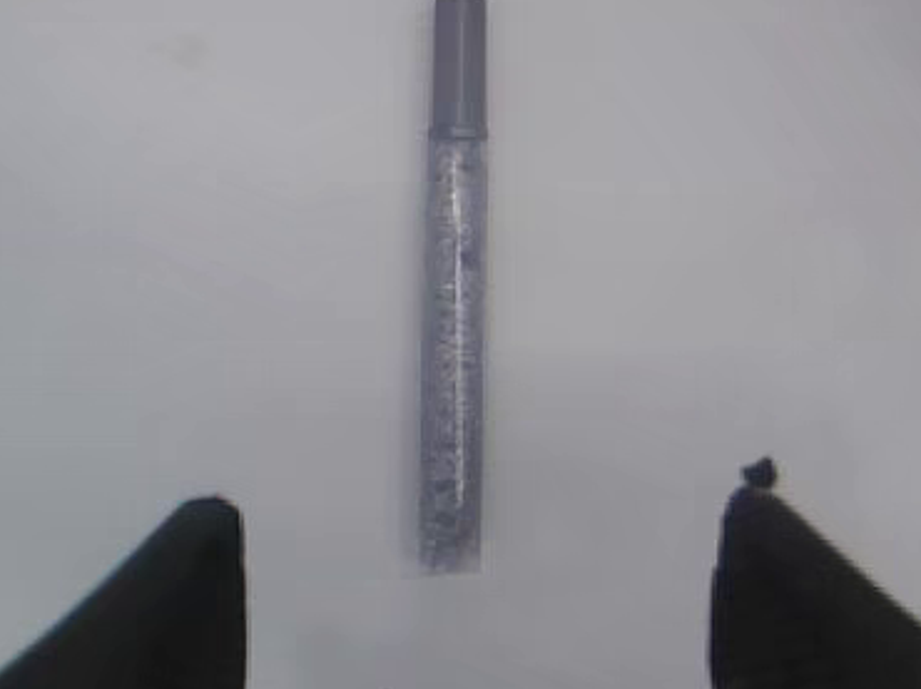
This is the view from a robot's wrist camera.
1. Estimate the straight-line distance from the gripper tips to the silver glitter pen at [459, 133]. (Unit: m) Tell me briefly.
Looks like 0.163 m.
